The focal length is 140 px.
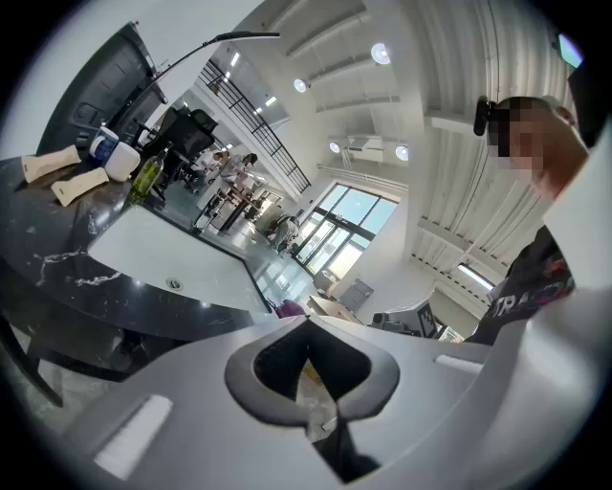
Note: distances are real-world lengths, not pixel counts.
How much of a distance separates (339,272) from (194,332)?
4504 millimetres

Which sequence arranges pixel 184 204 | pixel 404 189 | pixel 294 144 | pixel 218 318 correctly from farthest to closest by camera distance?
pixel 294 144, pixel 404 189, pixel 184 204, pixel 218 318

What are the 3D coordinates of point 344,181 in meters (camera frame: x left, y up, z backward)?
(-1.644, 2.650, -5.665)

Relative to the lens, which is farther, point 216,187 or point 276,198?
point 276,198

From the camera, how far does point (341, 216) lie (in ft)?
17.512

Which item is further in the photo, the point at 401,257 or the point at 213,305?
the point at 401,257

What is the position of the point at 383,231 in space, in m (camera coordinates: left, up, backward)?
(-2.379, 0.403, -4.058)

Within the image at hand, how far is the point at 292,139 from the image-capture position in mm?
4961

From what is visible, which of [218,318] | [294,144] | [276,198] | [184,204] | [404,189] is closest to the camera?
[218,318]

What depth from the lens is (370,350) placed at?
5.8 cm

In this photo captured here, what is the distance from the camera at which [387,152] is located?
398.5 cm

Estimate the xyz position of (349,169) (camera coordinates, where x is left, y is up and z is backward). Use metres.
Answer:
(-1.740, 2.954, -5.213)

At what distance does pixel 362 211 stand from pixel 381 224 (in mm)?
877

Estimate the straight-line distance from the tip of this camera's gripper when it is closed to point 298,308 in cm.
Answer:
37.2

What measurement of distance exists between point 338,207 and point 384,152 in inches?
104.54

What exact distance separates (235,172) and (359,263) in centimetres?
381.3

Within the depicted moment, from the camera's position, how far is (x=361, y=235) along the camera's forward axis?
15.067 feet

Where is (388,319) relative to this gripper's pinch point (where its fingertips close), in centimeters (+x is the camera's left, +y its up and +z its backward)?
(-12.6, -6.7, -8.9)

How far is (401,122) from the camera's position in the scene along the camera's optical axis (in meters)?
2.828

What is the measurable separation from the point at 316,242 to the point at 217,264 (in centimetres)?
498.5

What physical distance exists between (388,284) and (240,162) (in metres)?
4.357

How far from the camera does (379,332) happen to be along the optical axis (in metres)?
0.072

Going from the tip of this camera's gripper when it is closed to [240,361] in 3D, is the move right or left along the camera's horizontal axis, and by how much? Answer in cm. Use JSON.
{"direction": "left", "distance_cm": 3.7}

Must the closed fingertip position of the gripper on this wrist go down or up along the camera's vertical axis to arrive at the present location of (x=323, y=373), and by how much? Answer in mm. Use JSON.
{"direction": "down", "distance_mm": 36}

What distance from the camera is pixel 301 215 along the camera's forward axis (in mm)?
5935

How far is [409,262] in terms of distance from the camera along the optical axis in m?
3.293

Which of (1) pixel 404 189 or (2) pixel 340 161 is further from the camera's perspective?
(2) pixel 340 161
